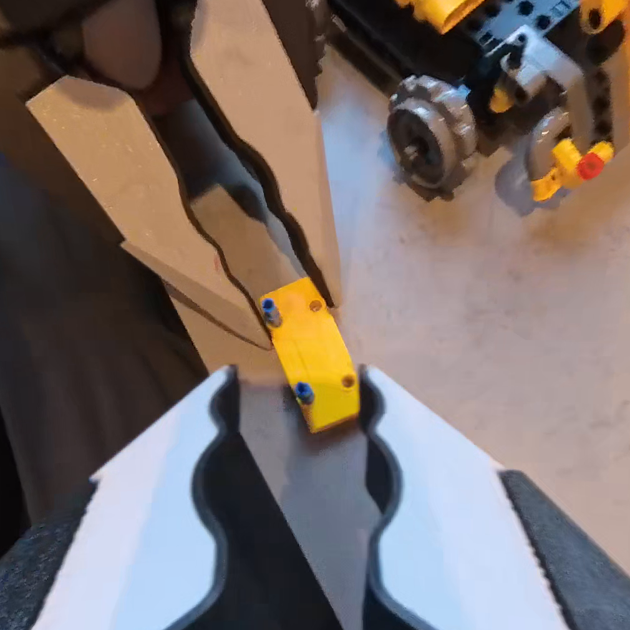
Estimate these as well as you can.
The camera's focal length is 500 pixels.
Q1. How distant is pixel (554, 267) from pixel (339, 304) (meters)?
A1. 0.082 m

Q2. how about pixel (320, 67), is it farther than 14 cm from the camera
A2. yes

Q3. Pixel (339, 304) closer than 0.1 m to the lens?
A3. no

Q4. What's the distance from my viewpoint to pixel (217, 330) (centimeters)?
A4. 20.3 cm

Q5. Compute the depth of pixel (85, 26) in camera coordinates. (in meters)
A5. 0.158 m

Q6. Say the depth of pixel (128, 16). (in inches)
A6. 6.5 in

